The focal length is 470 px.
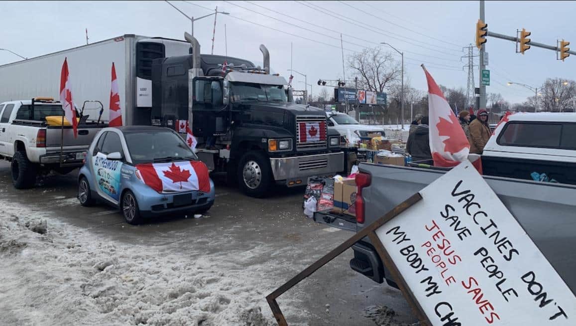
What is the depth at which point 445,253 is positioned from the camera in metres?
3.06

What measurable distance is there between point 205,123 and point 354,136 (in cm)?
886

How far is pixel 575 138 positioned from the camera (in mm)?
6414

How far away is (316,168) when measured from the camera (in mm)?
10922

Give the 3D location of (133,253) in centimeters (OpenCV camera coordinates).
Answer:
(-207, 121, 635)

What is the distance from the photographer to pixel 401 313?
181 inches

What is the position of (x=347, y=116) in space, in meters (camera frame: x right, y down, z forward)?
(2.70, -2.10, 21.47)

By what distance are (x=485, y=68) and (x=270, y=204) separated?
1828 cm

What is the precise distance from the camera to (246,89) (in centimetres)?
1149

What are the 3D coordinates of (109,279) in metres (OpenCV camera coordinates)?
(-1.95, 1.27, 5.17)

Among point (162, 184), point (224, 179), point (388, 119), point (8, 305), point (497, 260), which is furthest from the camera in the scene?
point (388, 119)

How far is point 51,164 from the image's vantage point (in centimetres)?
1118

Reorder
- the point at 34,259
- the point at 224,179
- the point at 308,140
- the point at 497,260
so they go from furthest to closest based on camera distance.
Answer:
the point at 224,179
the point at 308,140
the point at 34,259
the point at 497,260

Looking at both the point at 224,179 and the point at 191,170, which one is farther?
the point at 224,179

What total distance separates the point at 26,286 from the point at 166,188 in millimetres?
3325

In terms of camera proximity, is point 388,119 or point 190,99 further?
point 388,119

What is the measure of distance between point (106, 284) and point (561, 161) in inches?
200

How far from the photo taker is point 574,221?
272 cm

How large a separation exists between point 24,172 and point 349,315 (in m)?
9.74

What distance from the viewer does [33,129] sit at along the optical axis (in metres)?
11.0

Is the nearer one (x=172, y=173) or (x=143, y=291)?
(x=143, y=291)

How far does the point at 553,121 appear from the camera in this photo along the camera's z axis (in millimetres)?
6691

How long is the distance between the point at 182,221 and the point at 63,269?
3.24 metres
